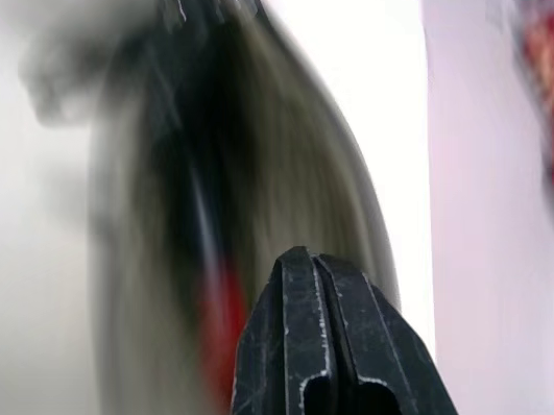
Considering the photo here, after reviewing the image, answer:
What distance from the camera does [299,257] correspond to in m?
0.083

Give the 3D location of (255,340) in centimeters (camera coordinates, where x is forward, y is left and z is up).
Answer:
(6.6, 0.3, -2.1)

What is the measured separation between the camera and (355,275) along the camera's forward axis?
0.077 metres

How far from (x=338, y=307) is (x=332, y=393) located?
1.5 centimetres

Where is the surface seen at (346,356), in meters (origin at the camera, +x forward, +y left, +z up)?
(0.061, -0.011, -0.022)

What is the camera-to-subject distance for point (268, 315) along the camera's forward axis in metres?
0.070

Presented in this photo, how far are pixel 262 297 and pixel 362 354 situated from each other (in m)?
0.021

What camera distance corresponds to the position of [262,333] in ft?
0.219

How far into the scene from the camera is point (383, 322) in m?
0.067

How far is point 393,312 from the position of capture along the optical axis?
0.070 m

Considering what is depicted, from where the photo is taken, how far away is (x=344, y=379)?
5.9cm

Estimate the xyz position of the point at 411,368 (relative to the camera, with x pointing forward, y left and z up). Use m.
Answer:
(0.060, -0.020, -0.024)

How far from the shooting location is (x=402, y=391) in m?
0.057

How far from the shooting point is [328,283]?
0.076 m

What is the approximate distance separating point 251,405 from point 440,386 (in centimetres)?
2.8

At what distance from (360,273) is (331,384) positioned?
2.5 centimetres
